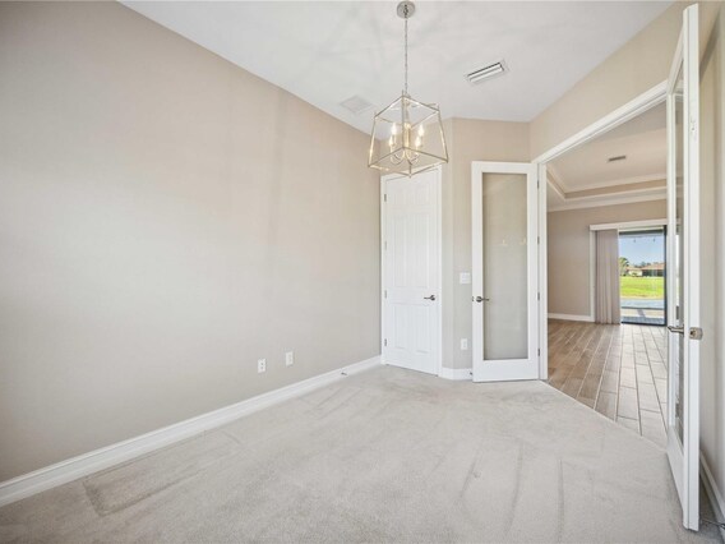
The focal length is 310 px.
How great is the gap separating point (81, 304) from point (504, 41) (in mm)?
3502

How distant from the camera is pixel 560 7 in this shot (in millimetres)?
2005

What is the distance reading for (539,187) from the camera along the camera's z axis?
3471mm

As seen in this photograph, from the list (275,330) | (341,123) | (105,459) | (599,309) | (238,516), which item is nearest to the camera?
(238,516)

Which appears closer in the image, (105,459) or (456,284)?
(105,459)

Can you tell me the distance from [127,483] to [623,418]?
3.67 m

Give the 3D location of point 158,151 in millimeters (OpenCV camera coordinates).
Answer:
(-1475, -882, 2370)

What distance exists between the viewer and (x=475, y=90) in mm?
3006

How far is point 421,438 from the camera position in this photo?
2316 mm

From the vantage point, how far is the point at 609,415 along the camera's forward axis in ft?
8.43

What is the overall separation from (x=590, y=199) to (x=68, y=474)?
898 cm

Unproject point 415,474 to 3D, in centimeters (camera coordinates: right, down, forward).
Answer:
(33, 125, 190)

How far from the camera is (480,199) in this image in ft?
11.4

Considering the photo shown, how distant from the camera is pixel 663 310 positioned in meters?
6.66

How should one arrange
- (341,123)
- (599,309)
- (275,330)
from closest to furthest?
(275,330)
(341,123)
(599,309)

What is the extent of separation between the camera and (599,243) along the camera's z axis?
7060mm

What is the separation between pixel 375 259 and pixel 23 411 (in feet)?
10.8

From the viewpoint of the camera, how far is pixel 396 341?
13.5ft

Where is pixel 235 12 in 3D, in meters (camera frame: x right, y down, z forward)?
(-0.87, -1.81, 2.22)

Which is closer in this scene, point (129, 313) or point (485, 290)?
point (129, 313)

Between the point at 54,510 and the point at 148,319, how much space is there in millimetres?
1088

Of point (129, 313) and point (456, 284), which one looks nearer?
point (129, 313)

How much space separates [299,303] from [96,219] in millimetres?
1741
